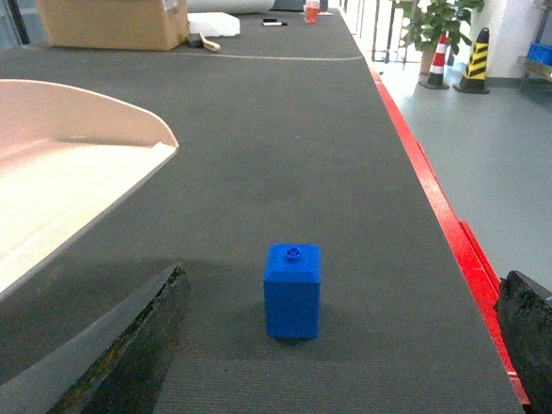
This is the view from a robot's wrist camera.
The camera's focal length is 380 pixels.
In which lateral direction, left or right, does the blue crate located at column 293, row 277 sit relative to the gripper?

left

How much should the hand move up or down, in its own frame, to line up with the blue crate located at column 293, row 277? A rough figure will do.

5 inches down

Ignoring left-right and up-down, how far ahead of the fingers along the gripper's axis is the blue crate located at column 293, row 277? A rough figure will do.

6 inches

